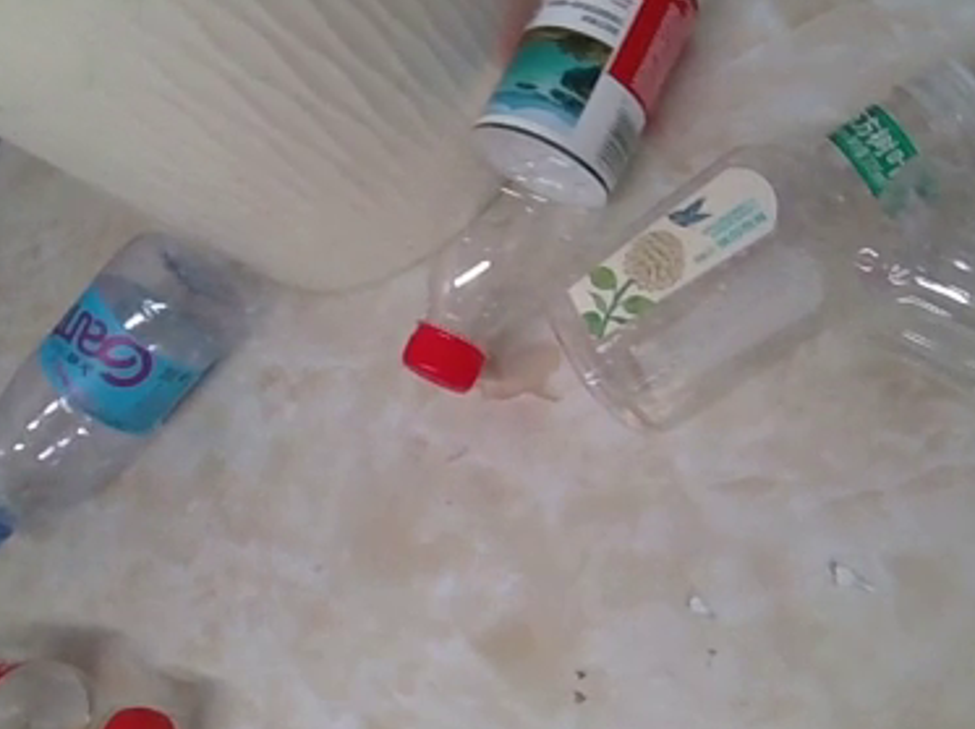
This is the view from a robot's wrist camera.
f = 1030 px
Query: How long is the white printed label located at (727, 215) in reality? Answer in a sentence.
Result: It measures roughly 0.076 m.
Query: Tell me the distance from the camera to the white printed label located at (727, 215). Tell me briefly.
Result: 0.345 m.
